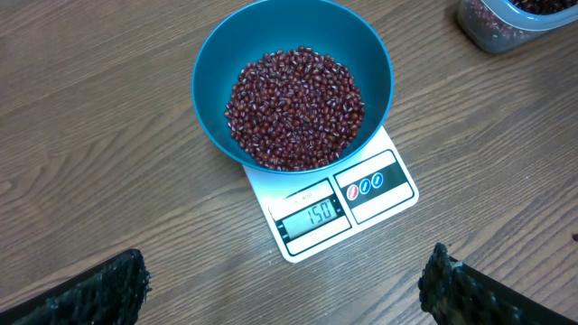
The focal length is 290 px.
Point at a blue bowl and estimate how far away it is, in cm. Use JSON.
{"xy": [274, 25], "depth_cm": 28.7}
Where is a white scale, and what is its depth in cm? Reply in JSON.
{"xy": [323, 204], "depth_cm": 29.5}
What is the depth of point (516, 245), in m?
0.296
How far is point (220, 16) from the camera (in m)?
0.389
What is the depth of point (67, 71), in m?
0.373
